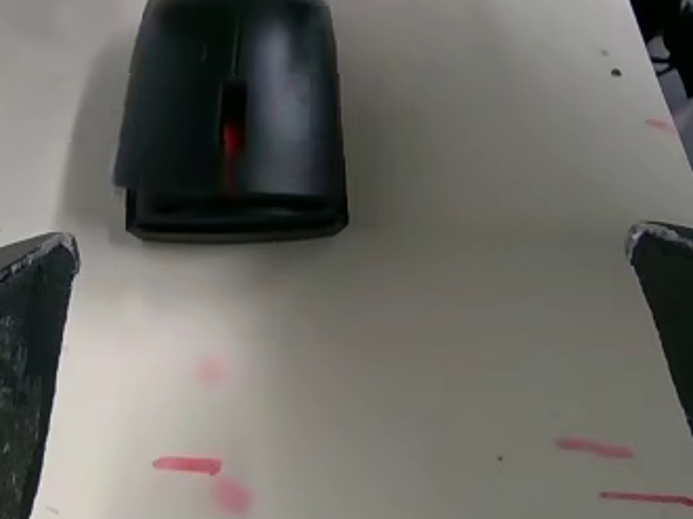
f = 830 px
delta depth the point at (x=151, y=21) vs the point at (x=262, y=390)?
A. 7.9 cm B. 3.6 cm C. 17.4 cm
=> B. 3.6 cm
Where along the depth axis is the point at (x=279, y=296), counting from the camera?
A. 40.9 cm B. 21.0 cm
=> B. 21.0 cm
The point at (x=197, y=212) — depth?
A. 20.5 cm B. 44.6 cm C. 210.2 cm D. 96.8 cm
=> A. 20.5 cm
